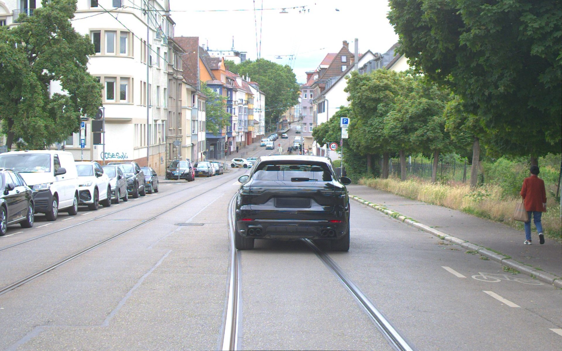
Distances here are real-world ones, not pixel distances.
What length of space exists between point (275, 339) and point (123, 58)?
211 ft

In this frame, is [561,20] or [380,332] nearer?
[380,332]

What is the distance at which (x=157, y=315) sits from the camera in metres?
10.1

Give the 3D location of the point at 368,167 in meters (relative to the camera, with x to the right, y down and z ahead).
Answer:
(6.01, -0.27, 67.74)

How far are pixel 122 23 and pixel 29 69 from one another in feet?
95.1

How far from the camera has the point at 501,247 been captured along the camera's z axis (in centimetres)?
1958

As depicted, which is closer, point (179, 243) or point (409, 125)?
point (179, 243)

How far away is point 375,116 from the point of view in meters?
49.1

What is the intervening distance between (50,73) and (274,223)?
30106 mm

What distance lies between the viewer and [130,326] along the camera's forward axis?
937 cm

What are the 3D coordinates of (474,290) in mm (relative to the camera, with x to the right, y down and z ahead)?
(2500, 1507, 12867)

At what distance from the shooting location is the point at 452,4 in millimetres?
15911

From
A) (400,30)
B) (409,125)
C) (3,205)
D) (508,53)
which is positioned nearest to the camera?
(508,53)

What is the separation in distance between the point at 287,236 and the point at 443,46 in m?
4.34

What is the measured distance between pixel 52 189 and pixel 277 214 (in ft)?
39.9

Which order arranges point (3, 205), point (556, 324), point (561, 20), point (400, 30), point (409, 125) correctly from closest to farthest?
point (556, 324) → point (561, 20) → point (400, 30) → point (3, 205) → point (409, 125)

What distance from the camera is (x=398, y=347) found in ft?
28.0

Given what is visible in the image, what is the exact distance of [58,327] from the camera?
9.39m

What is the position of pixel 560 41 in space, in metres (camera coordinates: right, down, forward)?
(4.12, -1.89, 14.65)

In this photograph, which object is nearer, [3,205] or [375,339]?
[375,339]

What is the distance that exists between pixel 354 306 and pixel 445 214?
20543 millimetres

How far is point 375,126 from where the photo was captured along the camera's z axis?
49067mm

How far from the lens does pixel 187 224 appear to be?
25.4 metres
